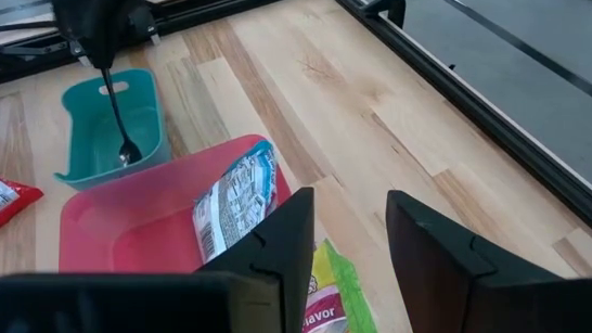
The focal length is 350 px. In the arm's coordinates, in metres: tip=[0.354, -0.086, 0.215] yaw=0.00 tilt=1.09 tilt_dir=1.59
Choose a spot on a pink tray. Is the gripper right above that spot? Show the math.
Pink tray: at (127, 222)
Spot straight below the gripper: (344, 322)
Error right in the picture ≈ -0.209 m
Error up in the picture ≈ 0.115 m
Picture right, in the arm's axes = (cos(yaw), sin(yaw)) = (cos(0.00), sin(0.00)) = (1.000, 0.000)
Picture up, in the arm's axes = (-sin(yaw), cos(yaw)) = (0.000, 1.000)
Move = error right × picture right + error up × picture up = -0.209 × (1.000, 0.000) + 0.115 × (0.000, 1.000) = (-0.209, 0.115) m
New position = tip + move = (0.354, -0.086) + (-0.209, 0.115) = (0.145, 0.029) m
Length of the move = √((-0.209)² + 0.115²) = 0.239 m
Lined up (within 0.02 m)? 0.239 ≥ 0.02, so no
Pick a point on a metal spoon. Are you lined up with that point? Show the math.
Metal spoon: at (129, 153)
Spot straight below the gripper: (344, 322)
Error right in the picture ≈ -0.224 m
Error up in the picture ≈ 0.188 m
Picture right, in the arm's axes = (cos(yaw), sin(yaw)) = (cos(0.00), sin(0.00)) = (1.000, 0.000)
Picture up, in the arm's axes = (-sin(yaw), cos(yaw)) = (0.000, 1.000)
Move = error right × picture right + error up × picture up = -0.224 × (1.000, 0.000) + 0.188 × (0.000, 1.000) = (-0.224, 0.188) m
New position = tip + move = (0.354, -0.086) + (-0.224, 0.188) = (0.130, 0.102) m
Length of the move = √((-0.224)² + 0.188²) = 0.292 m
Lined up (within 0.02 m)? 0.292 ≥ 0.02, so no
